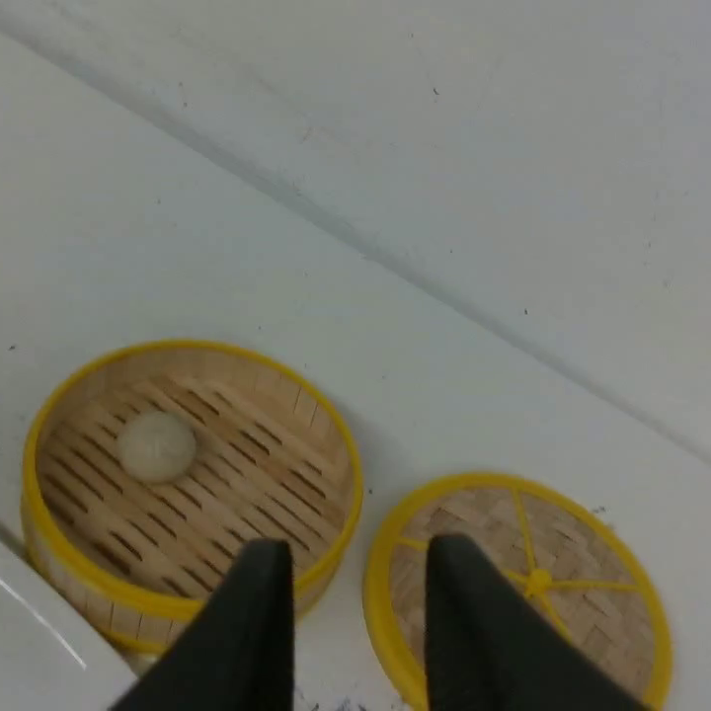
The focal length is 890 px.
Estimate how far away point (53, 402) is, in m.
0.601
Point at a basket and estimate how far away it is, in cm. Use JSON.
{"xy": [133, 544], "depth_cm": 58.2}
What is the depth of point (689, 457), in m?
0.791
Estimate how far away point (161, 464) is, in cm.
59.7
